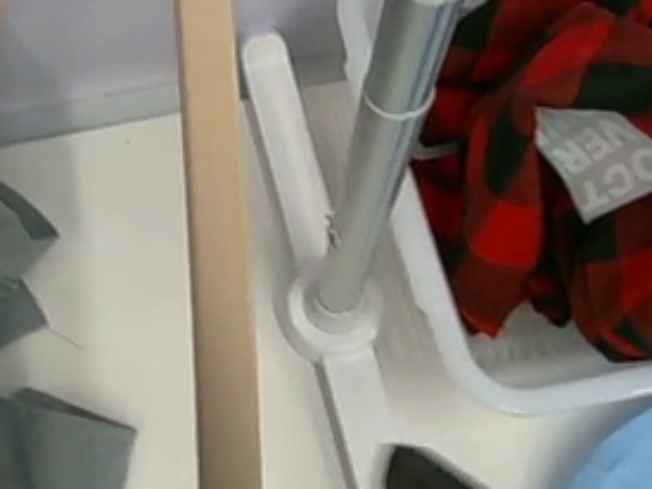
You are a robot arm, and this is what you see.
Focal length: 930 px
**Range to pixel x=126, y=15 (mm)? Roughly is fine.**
540

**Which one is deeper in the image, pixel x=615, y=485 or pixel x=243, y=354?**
pixel x=615, y=485

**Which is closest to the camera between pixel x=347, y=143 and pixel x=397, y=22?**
pixel x=397, y=22

